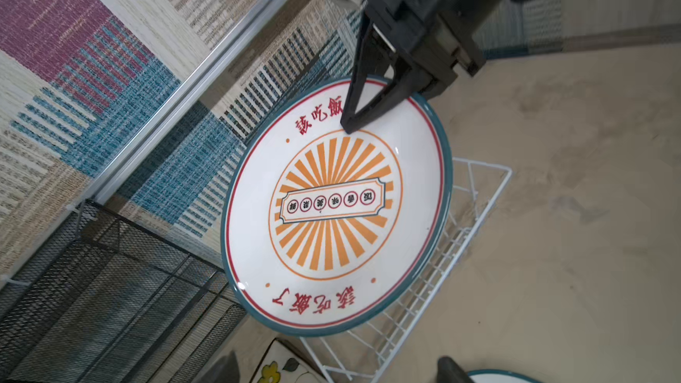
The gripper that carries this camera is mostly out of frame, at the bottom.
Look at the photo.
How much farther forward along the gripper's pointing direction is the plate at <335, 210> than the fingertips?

12.6 centimetres

